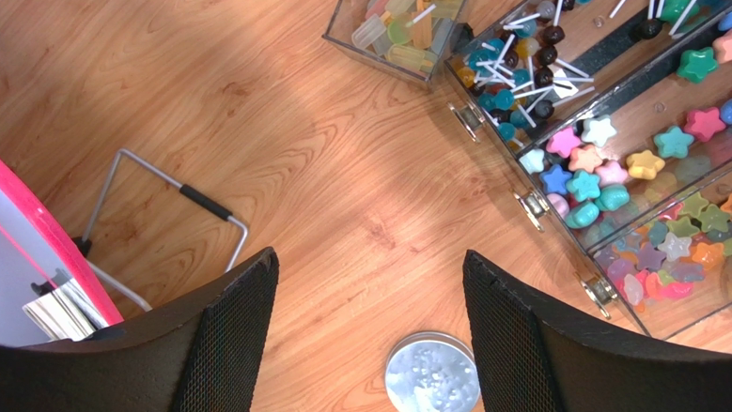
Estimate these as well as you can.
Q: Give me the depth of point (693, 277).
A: 285 mm
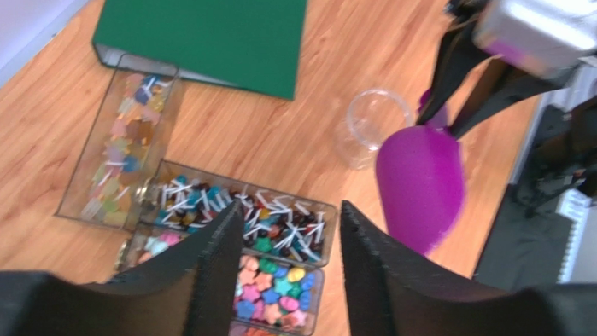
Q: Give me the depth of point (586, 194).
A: 590 mm
